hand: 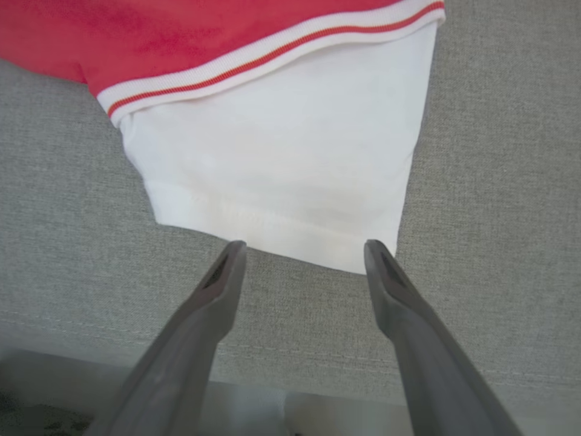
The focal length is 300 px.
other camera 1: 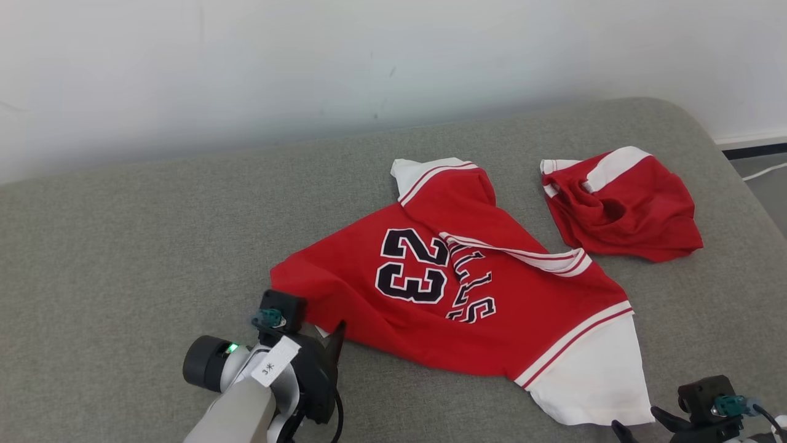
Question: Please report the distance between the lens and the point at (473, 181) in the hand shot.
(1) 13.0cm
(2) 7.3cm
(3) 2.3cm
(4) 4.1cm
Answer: 1

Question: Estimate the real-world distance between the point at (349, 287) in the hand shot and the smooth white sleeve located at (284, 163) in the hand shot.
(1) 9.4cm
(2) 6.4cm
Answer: 2

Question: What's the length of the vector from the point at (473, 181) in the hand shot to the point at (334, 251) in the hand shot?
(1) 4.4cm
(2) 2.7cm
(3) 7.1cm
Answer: 3

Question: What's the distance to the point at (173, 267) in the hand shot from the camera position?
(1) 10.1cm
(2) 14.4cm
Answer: 2

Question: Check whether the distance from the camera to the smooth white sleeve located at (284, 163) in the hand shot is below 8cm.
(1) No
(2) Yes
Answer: 1

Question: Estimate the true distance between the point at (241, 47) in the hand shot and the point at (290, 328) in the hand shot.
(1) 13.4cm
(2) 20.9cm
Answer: 1

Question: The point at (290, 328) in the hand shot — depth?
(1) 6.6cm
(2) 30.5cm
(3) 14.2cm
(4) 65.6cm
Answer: 3

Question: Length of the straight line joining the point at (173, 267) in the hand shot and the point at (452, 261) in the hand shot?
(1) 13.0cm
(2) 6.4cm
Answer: 1

